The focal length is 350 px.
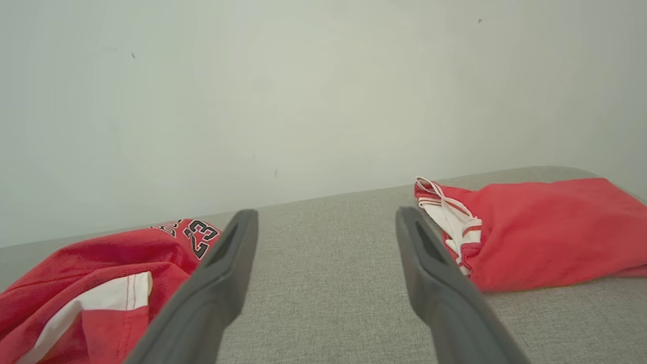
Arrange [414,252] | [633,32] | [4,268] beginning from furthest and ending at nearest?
[633,32] → [4,268] → [414,252]

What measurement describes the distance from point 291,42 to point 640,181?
28.69 inches

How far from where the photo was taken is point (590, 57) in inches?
23.02

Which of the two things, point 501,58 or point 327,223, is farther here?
point 501,58

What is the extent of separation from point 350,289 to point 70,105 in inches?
25.09

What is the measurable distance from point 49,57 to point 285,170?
448 millimetres

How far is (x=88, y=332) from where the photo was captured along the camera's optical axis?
23.4 cm

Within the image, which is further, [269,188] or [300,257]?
[269,188]

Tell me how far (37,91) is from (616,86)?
3.404ft

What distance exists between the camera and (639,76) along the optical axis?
590 millimetres

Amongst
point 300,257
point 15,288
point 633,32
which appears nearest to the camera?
point 15,288

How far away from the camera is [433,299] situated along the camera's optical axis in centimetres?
7.8

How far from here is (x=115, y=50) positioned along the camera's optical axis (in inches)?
24.09

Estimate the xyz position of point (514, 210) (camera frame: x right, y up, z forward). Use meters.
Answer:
(0.171, -0.025, 0.300)

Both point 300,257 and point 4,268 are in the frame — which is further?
point 4,268

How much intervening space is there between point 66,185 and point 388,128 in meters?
0.636

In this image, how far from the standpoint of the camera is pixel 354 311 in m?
0.269

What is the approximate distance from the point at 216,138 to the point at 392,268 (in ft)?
1.505

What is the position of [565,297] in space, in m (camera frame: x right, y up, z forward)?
(0.185, -0.088, 0.247)

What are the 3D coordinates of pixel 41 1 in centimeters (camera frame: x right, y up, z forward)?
(-46.5, 29.7, 59.1)

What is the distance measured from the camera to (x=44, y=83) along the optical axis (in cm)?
63.3

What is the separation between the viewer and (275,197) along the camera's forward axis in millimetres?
686

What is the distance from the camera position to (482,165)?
2.137ft
